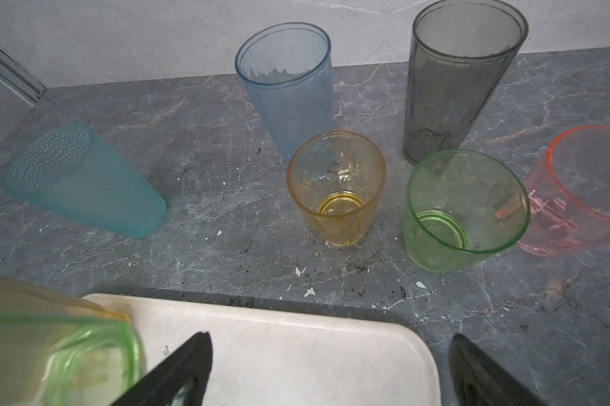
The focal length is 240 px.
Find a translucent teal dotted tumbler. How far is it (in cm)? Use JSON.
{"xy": [116, 193], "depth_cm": 24.8}
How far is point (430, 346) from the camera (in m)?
0.215
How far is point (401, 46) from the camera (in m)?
0.396
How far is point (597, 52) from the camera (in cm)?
35.1
